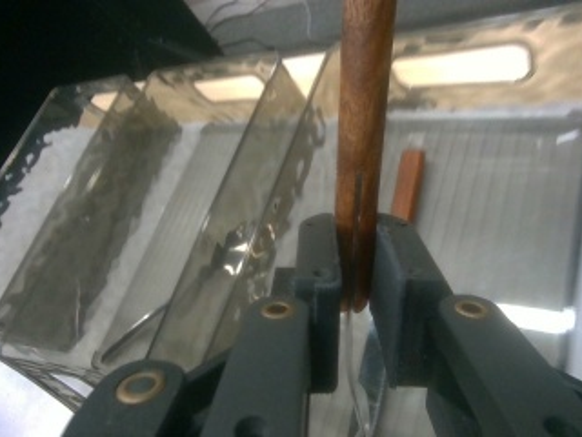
### Please compare the surface at (59,101) and the surface at (373,166) and say which is nearer to the camera. Reply in plain English.
Looks like the surface at (373,166).

### How much distance separates the camera from the surface at (44,62)? Reply in plain English.
About 1.144 meters.

### From where this photo was taken, how far away is the surface at (73,308)? Reply in plain English.
Its depth is about 0.372 meters.

### Distance from the surface at (373,166) to the surface at (90,124)? Reply in plain English.
It comes to 0.524 meters.

### Tell me: the surface at (506,142) or the surface at (190,79), which is nearer the camera? Reply in plain English.
The surface at (506,142) is closer to the camera.

### camera to the surface at (90,124) distance pls
Reply in plain English.
That's 0.518 meters.

